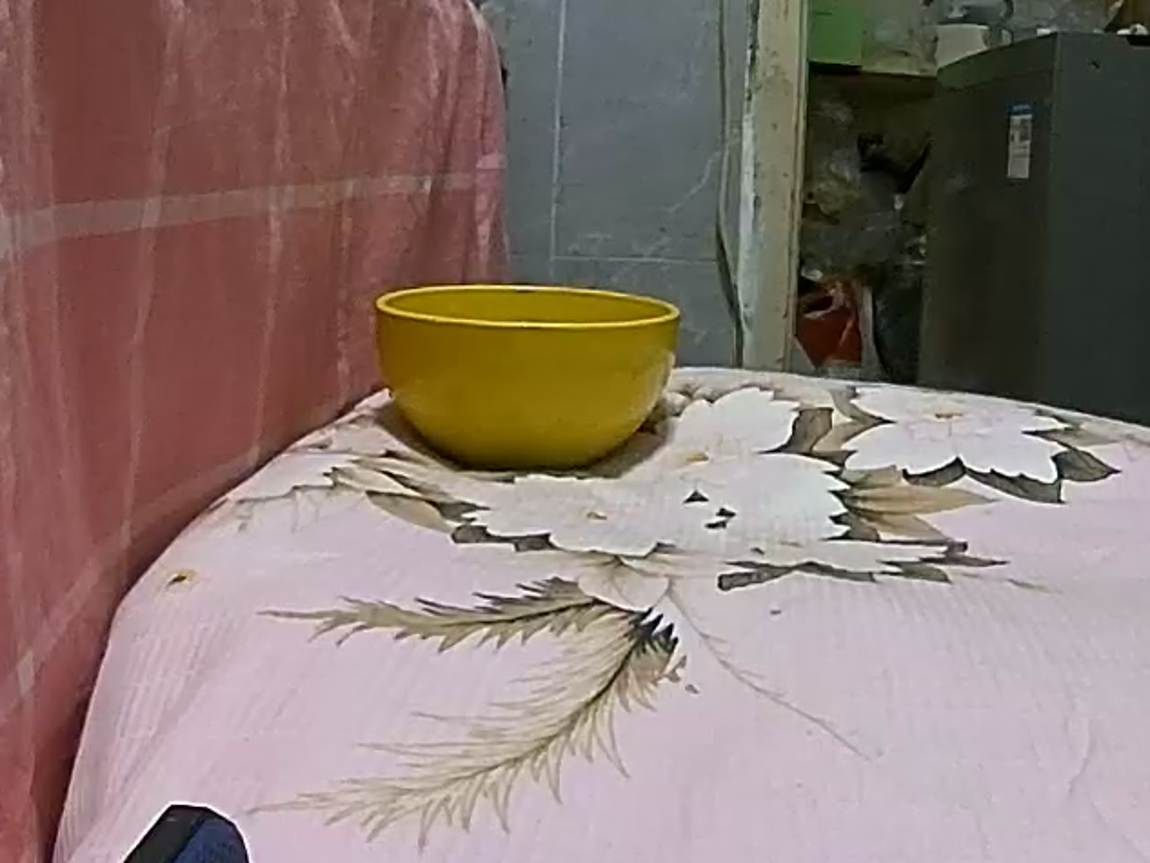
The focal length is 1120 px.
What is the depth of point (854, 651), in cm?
28.0
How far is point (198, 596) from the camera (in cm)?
28.6
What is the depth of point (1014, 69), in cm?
133.3
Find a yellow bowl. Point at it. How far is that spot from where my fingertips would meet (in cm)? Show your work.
Where the fingertips would meet: pixel (705, 790), depth ≈ 13.1 cm
Yellow bowl: pixel (515, 376), depth ≈ 44.2 cm
Forward = object depth - fingertip depth = 44.2 - 13.1 = 31.1 cm
Right of the fingertips ≈ -7.7 cm
Down from the fingertips ≈ -8.4 cm
Distance = sqrt(forward^2 + right^2 + down^2) = sqrt(31.1^2 + (-7.7)^2 + (-8.4)^2) = 33.1 cm
